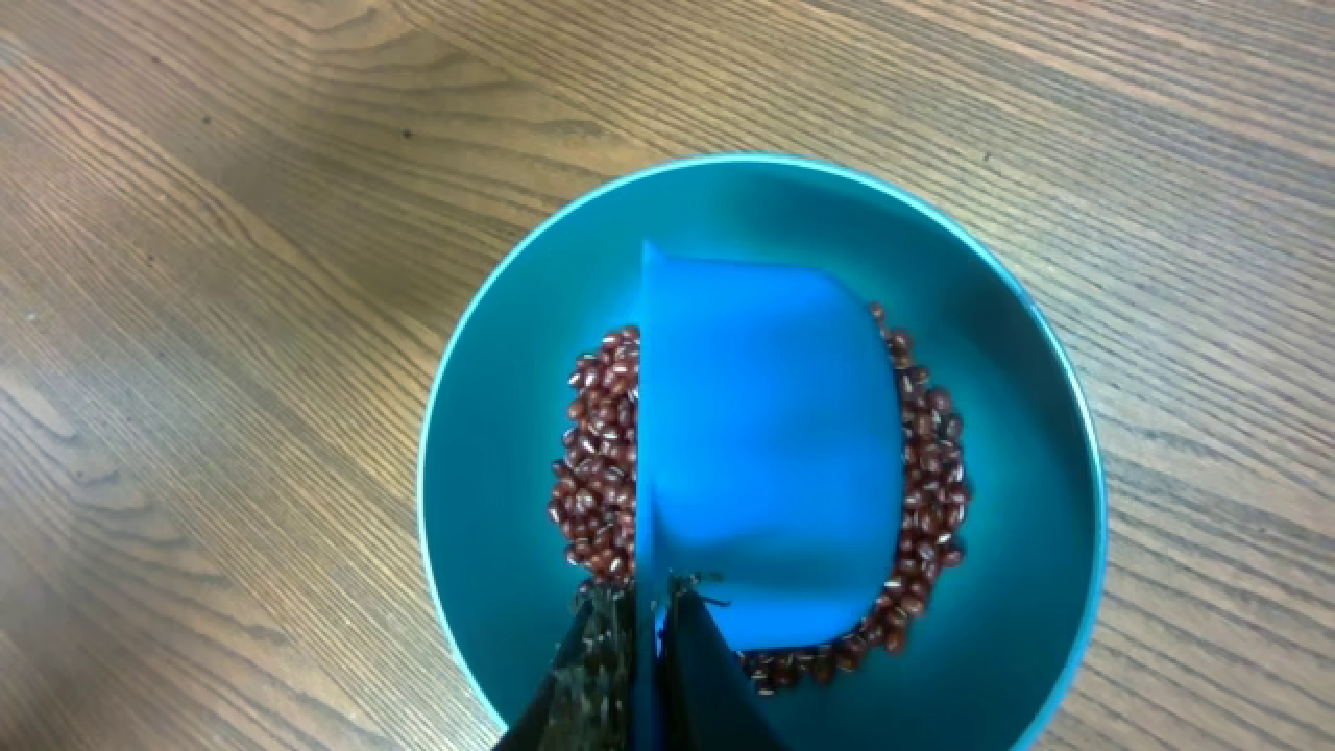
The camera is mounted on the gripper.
Need depth of the bowl from the camera. Round it. -> 16 cm
Determine the length of the small blue scoop. Round it. -> 7 cm
